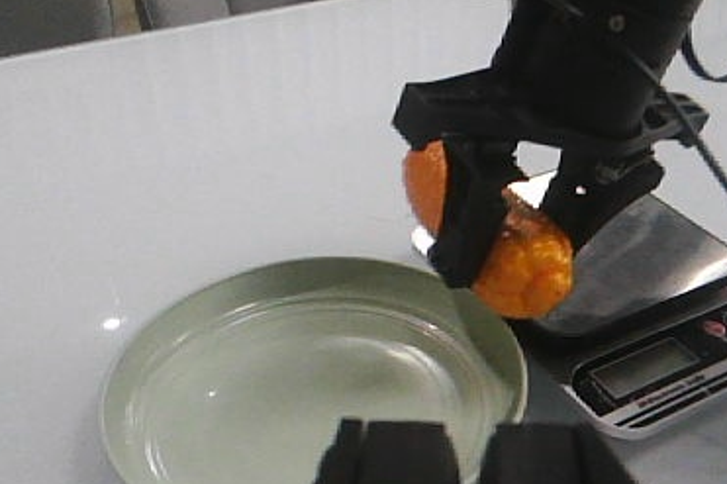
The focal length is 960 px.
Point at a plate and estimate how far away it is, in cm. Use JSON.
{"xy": [228, 396], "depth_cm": 46.7}
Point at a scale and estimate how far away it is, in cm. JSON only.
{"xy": [641, 345], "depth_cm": 48.4}
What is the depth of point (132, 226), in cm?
61.1
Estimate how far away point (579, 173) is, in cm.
41.9
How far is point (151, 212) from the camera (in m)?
0.62
